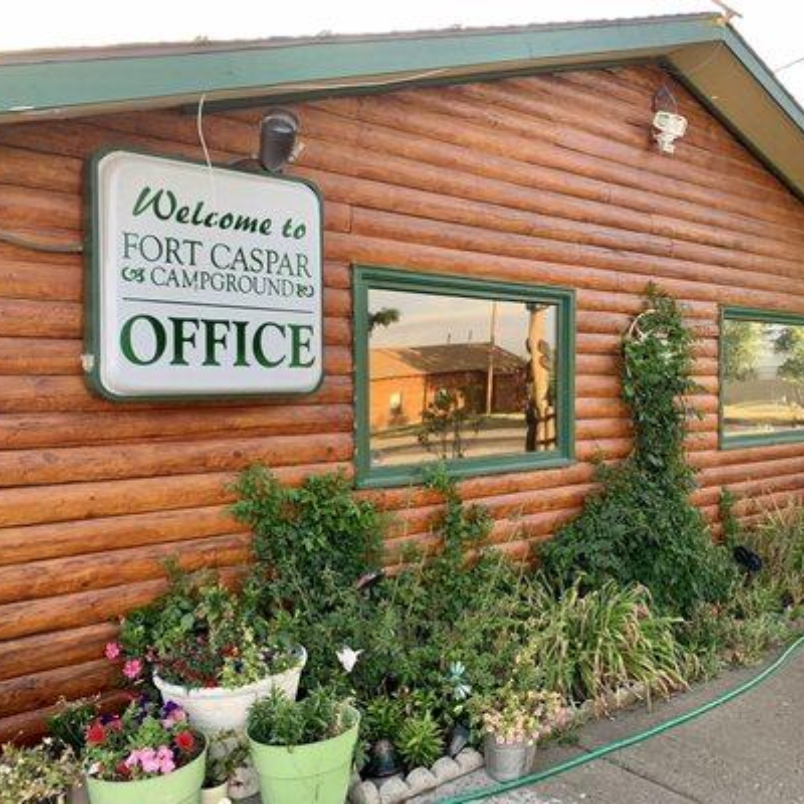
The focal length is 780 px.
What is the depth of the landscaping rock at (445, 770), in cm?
348.8
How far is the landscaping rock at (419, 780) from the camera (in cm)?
338.9
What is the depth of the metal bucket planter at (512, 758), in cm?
350.8
